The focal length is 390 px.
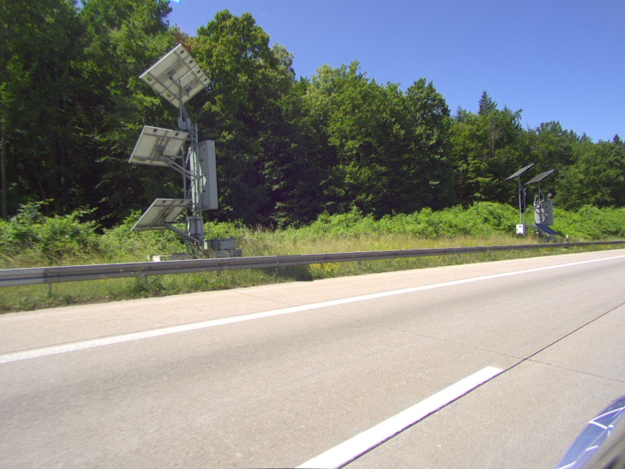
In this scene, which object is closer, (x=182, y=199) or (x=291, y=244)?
(x=182, y=199)

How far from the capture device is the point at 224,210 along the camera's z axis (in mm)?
29908

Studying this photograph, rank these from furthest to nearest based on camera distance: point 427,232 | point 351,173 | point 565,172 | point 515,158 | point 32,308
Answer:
point 565,172 → point 515,158 → point 351,173 → point 427,232 → point 32,308

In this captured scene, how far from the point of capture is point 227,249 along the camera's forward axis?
12650mm

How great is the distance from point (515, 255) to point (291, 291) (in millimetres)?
17998

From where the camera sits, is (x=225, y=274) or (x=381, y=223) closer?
(x=225, y=274)

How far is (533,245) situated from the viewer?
85.0ft

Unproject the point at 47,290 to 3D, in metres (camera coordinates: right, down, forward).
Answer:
(-5.40, 1.10, 7.63)

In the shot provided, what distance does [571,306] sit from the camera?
315 inches

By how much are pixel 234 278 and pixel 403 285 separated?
4601 mm

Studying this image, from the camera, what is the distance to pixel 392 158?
43.9m

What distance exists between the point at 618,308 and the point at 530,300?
1.45 metres

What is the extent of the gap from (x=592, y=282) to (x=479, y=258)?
8.16 meters

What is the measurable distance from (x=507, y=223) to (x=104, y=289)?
32687 millimetres

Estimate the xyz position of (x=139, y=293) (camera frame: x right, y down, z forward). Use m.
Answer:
(-3.86, 1.27, 8.45)

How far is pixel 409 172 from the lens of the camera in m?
45.2

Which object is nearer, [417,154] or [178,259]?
[178,259]

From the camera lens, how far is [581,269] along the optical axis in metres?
16.1

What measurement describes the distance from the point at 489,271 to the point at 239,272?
31.8 feet

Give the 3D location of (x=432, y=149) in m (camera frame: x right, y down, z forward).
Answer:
(14.90, -10.17, 49.32)

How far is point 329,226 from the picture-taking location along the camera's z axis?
72.8ft

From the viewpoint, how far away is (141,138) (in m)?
10.9

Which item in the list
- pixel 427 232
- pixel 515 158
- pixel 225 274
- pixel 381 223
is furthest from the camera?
pixel 515 158
